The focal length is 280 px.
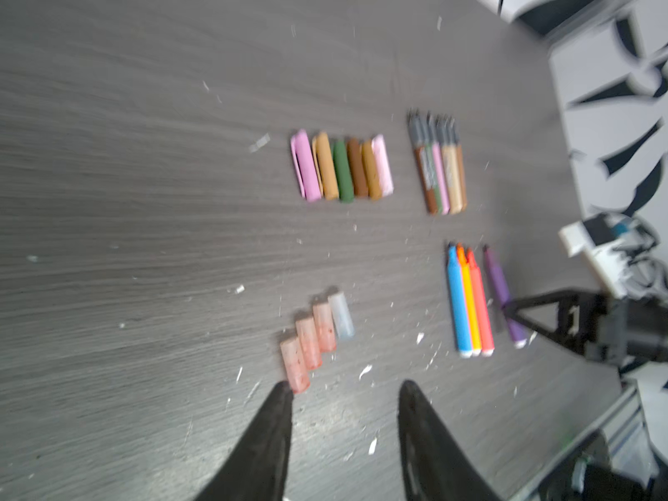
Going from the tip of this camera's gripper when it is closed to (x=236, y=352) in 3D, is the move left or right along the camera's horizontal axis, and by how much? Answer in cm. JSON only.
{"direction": "left", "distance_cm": 7.4}

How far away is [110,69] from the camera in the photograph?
7.77 inches

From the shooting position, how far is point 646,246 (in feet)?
1.776

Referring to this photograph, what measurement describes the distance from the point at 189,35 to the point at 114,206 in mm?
144

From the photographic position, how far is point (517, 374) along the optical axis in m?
0.378

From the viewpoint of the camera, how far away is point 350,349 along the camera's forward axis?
0.260m

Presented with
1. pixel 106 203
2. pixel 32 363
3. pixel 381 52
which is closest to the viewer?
pixel 32 363

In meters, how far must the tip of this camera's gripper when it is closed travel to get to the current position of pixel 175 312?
0.151

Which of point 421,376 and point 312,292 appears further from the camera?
point 421,376

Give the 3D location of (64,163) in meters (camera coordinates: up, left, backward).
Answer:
(0.051, 0.169, -0.179)

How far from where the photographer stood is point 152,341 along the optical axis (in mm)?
190

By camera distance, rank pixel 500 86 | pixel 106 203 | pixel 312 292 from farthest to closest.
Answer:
pixel 500 86, pixel 312 292, pixel 106 203

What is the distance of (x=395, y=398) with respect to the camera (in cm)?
27.6

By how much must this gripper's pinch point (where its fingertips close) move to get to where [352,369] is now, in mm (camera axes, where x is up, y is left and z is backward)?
(-53, -15, -162)

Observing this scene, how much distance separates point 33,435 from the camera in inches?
6.31

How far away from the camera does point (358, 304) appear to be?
27.1cm

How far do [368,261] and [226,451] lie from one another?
0.182 m

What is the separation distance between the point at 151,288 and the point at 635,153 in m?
0.849

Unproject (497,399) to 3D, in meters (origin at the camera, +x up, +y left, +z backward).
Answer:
(-0.175, -0.207, -0.352)

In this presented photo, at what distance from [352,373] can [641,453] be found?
2.194 feet

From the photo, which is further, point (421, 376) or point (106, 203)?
point (421, 376)

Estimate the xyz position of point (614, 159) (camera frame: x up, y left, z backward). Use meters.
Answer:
(0.183, -0.605, -0.574)

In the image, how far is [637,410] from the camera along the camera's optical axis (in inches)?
21.75

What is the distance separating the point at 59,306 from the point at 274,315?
129 millimetres

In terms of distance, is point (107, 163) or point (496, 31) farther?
point (496, 31)

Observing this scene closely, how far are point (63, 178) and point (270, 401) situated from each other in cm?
19.5

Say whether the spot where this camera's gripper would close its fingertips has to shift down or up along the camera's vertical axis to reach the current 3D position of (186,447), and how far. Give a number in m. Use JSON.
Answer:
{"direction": "down", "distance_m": 0.073}
